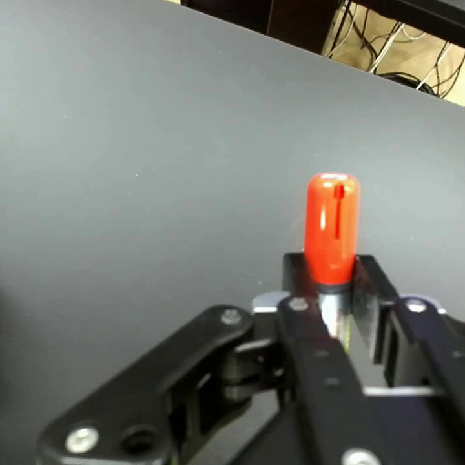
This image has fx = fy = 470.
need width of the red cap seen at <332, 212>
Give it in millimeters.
17 mm
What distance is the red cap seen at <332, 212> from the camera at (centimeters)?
15.6 cm
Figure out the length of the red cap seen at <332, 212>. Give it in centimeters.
3.8 cm
